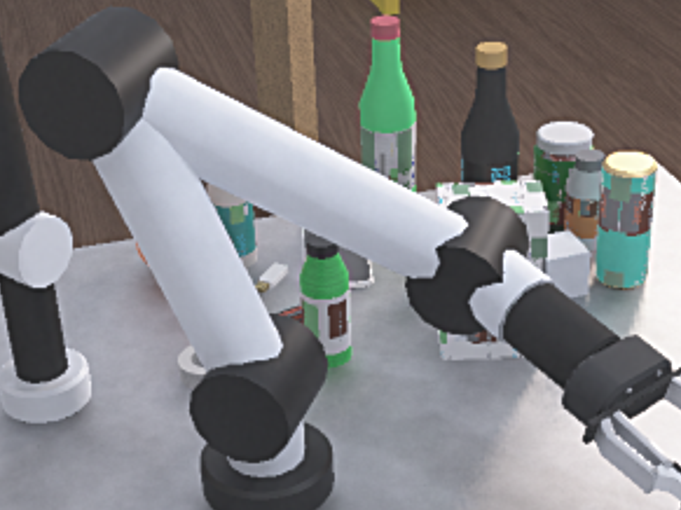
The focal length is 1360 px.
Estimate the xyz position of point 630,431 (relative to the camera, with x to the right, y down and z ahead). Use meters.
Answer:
(0.213, 0.130, 0.996)

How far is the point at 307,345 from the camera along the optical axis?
1.091 meters

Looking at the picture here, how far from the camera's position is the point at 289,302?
54.90 inches

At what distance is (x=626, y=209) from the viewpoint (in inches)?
52.82

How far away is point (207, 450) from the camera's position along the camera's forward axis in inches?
44.40

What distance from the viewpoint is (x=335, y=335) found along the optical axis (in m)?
1.273

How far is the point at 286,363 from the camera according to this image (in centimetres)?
106.0

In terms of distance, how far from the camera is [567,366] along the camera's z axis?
3.424ft

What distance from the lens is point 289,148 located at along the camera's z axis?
1.033 m

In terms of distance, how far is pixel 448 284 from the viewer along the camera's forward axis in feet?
3.621
